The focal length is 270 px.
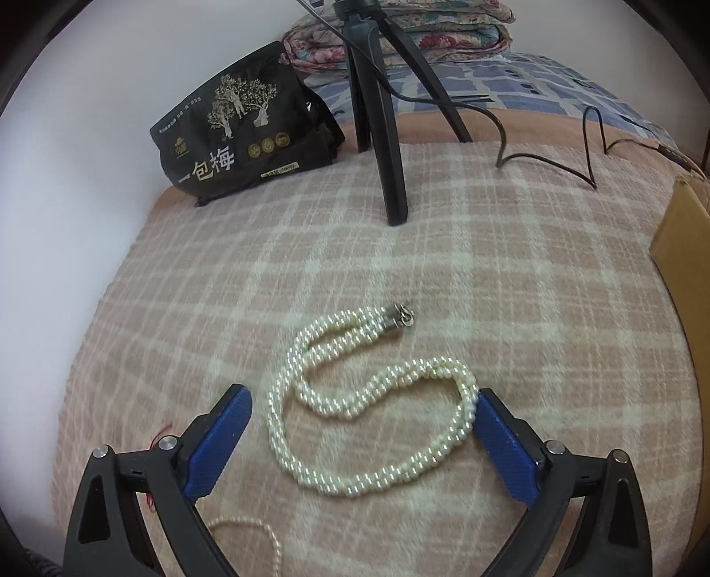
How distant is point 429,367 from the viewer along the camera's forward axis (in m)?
0.118

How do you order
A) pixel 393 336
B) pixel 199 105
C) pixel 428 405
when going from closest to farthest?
pixel 428 405 < pixel 393 336 < pixel 199 105

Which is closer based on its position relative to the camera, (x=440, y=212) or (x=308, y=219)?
(x=440, y=212)

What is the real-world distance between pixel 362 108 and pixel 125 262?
1.454 ft

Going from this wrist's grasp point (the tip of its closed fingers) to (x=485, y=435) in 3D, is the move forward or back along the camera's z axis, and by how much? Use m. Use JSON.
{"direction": "back", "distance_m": 0.041}

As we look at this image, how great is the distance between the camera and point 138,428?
0.151m

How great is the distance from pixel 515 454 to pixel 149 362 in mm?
260

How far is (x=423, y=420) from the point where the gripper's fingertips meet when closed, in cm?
3.7

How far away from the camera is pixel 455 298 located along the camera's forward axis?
0.132m

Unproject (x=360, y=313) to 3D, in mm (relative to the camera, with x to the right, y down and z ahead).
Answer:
(2, 3, 143)

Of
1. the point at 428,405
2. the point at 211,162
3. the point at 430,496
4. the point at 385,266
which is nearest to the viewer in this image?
the point at 430,496

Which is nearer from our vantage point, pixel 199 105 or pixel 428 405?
pixel 428 405

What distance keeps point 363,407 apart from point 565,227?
0.531ft

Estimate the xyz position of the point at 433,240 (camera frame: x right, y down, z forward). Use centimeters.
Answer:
(4.6, -4.0, 15.6)

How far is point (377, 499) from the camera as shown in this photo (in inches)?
3.68

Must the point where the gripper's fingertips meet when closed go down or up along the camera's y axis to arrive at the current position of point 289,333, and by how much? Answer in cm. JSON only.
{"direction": "up", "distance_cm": 2.2}

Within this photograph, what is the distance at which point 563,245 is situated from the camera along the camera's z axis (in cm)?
12.6

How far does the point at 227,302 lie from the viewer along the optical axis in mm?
187

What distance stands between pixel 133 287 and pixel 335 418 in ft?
1.103

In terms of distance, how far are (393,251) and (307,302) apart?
0.198 feet

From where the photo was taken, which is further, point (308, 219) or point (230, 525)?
point (308, 219)

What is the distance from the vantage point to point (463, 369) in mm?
113

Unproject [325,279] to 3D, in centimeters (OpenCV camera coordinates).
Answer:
(-1.9, -1.8, 16.7)

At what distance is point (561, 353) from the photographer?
9.9cm

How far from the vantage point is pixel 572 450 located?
0.075 m

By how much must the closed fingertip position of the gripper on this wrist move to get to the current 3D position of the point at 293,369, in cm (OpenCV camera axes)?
(-3.5, -0.4, 0.9)

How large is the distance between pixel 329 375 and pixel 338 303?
4.2 centimetres
